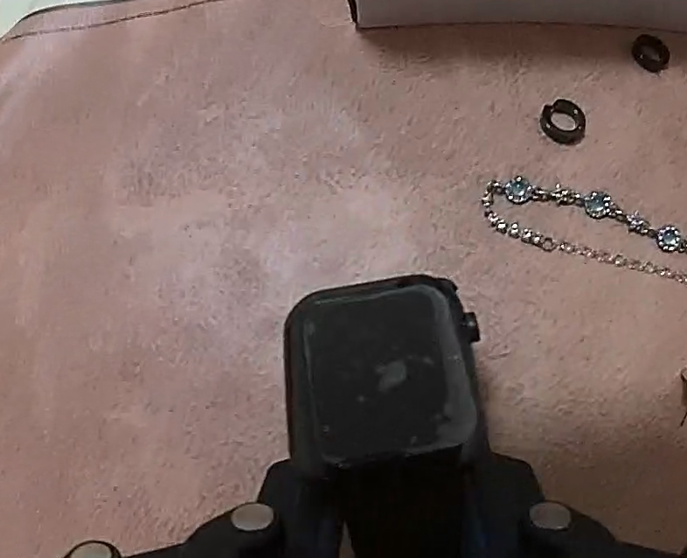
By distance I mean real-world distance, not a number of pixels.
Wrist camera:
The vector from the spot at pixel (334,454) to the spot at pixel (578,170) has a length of 10.2 cm.
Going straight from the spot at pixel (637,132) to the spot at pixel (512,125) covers 3.9 cm.
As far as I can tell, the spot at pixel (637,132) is 13.7 cm from the camera.
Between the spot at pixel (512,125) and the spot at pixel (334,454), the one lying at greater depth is the spot at pixel (512,125).
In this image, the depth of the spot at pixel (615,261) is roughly 13.0 cm.
